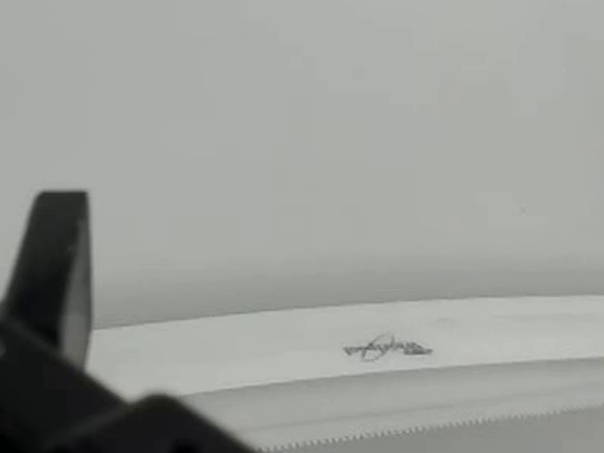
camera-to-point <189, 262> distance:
52.6 centimeters.
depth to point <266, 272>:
54.5 centimeters.
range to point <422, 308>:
55.8 centimeters.
